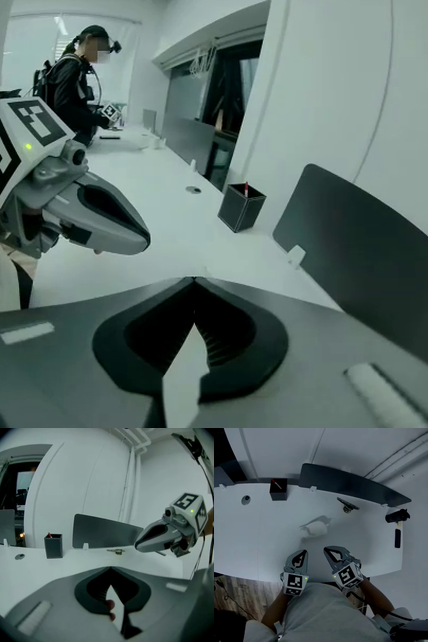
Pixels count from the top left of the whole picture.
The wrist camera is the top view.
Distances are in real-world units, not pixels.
The direct distance between point (114, 199) and point (336, 242) works out to 41.3 centimeters.
Relative to point (50, 190), point (123, 134) is further back by 104.0 centimeters.
Measured from the camera, point (158, 182) is 58.8 centimeters away.
In the real scene, point (170, 261) and point (123, 134) are separated by 131.1 centimeters, point to point.
Comparing how far point (336, 242) and point (257, 123) are from the camera, the farther is point (257, 123).
In this image, the depth of point (170, 261) is roughly 32.5 centimeters.
Measured from the camera, point (114, 199) is 16.0 centimeters away.
